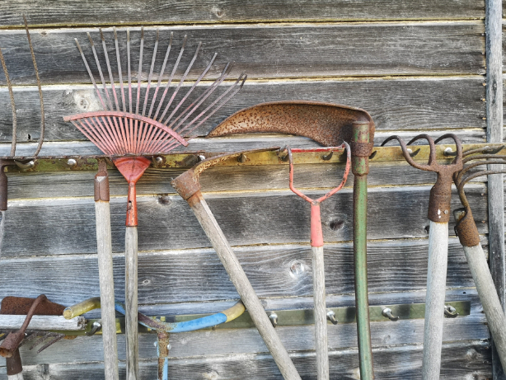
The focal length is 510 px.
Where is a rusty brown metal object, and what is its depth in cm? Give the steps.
Pixel: (298, 122)
Edge pixels: (209, 132), (372, 122)
Size in the image = sqrt((372 - 209)^2 + (132 - 122)^2) = 163 px
Real size: about 42.2 cm
Depth = focal length * real size / size in the image = 510 * 42.2 / 163 = 132.0 cm
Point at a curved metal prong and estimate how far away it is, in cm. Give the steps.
Pixel: (408, 153)
Edge pixels: (387, 138), (430, 168)
Size in the image = sqrt((430 - 387)^2 + (168 - 138)^2) = 52 px
Real size: about 12.7 cm
Depth = focal length * real size / size in the image = 510 * 12.7 / 52 = 124.6 cm
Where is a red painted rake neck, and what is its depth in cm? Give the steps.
Pixel: (132, 178)
Edge pixels: (131, 226), (132, 157)
Size in the image = sqrt((132 - 131)^2 + (226 - 157)^2) = 69 px
Real size: about 16.7 cm
Depth = focal length * real size / size in the image = 510 * 16.7 / 69 = 123.4 cm
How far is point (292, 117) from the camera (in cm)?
131.7
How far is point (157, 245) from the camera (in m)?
1.373
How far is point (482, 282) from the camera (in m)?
1.297
